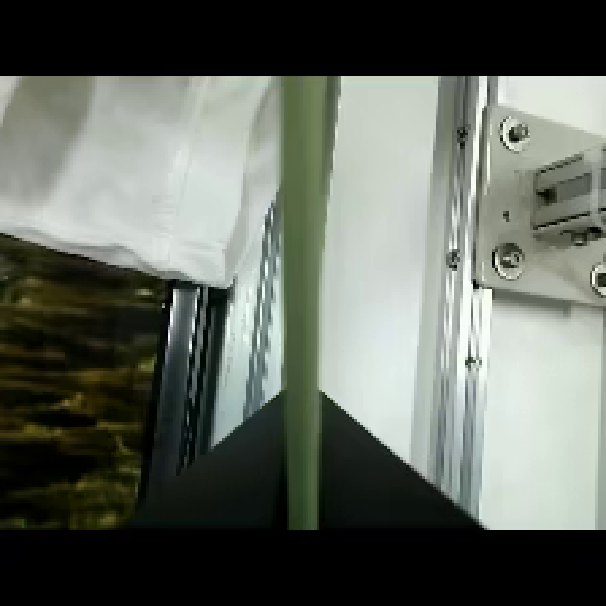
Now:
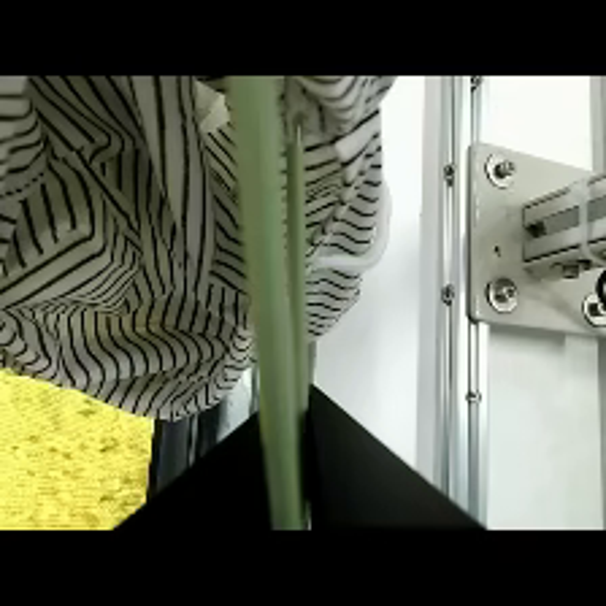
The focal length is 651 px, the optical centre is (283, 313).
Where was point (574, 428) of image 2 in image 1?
[574, 398]
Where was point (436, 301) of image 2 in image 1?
[442, 265]
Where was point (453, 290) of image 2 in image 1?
[459, 255]
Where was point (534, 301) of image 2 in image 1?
[541, 269]
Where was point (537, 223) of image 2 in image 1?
[550, 188]
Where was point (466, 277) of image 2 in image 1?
[473, 242]
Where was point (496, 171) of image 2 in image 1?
[510, 135]
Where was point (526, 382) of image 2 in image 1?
[528, 350]
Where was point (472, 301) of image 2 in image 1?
[477, 266]
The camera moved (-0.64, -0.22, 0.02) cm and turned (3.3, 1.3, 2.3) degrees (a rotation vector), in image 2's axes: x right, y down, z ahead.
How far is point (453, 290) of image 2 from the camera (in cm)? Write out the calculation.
Match in image 1: (459, 255)
Lens distortion: small
Corrected for the turn = (459, 255) rotated by (-3.3, -1.3, -2.3) degrees = (441, 286)
Disparity in x = 441 − 453 = -12 px
Pixels from centre = 441 − 283 = 158 px
Depth = (focal length × move right − pixels from centre × move ahead) ÷ disparity = (651 × (-0.64) − 158 × 0.02) ÷ (-12) = (-416.64 − 3.16) ÷ (-12) = -419.8 ÷ (-12) = 35.0 cm
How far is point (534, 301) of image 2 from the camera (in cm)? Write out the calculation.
Match in image 1: (541, 269)
Lens distortion: small
Corrected for the turn = (541, 269) rotated by (-3.3, -1.3, -2.3) degrees = (522, 297)
Disparity in x = 522 − 534 = -12 px
Pixels from centre = 522 − 283 = 239 px
Depth = (focal length × move right − pixels from centre × move ahead) ÷ disparity = (651 × (-0.64) − 239 × 0.02) ÷ (-12) = (-416.64 − 4.78) ÷ (-12) = -421.42 ÷ (-12) = 35.1 cm
